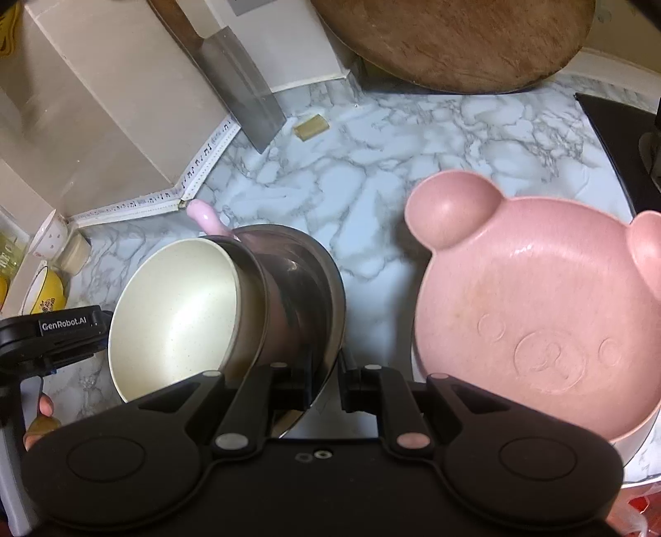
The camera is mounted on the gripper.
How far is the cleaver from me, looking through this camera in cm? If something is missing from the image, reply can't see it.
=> 37 centimeters.
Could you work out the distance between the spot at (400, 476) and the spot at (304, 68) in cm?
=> 48 centimeters.
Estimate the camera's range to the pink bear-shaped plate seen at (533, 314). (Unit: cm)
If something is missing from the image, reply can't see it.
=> 17 centimeters.
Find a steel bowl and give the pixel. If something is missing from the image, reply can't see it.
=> (318, 281)
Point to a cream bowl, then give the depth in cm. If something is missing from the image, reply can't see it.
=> (178, 314), 17 centimeters
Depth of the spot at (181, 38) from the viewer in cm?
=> 26 centimeters.
